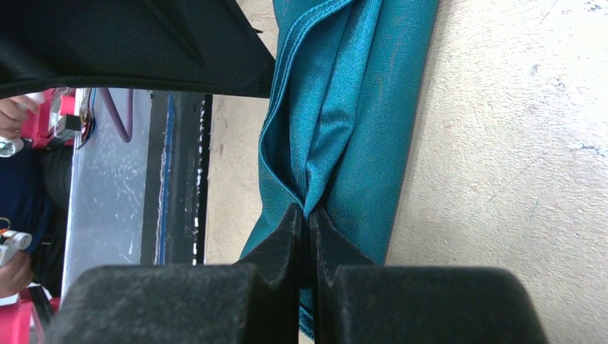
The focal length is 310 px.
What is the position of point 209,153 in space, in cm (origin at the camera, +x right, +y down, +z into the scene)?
(-7.9, -1.8, 24.2)

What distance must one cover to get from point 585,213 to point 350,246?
65mm

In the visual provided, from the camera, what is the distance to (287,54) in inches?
5.05

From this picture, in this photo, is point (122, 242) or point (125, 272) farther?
point (122, 242)

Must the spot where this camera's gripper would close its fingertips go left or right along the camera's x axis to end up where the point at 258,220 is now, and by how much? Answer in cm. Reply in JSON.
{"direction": "left", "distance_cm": 2.9}

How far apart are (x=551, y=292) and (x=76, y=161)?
29.39 inches

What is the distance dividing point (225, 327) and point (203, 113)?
241 millimetres

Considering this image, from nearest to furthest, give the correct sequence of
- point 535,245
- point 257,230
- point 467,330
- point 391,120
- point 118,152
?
point 467,330 < point 535,245 < point 391,120 < point 257,230 < point 118,152

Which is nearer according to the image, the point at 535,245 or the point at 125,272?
the point at 125,272

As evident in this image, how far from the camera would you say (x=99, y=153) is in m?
0.476

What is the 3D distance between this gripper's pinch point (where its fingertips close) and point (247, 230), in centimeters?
6.5

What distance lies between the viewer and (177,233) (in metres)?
0.266

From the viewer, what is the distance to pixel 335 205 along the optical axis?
0.130 m

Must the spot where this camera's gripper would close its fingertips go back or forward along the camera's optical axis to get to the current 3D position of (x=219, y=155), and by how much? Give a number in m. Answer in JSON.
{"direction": "forward", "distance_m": 0.082}

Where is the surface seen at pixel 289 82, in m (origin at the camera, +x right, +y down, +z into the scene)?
(-0.009, -0.041, 0.133)

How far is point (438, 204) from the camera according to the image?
0.113m

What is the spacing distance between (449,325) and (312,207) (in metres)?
0.100

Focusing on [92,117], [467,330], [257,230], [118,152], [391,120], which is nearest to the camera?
[467,330]

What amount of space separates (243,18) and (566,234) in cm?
12.6

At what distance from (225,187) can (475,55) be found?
17.1 centimetres

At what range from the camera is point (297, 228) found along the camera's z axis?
0.109 metres

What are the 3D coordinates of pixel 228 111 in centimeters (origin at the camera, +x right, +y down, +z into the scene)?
(-5.9, -4.8, 22.7)

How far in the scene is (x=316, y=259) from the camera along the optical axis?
81 mm

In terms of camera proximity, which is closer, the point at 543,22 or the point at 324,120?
the point at 543,22

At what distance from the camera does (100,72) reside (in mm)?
98

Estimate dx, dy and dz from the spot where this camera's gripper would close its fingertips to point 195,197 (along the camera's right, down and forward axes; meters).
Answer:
(-0.090, 0.001, 0.099)

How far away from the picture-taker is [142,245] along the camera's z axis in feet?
1.036
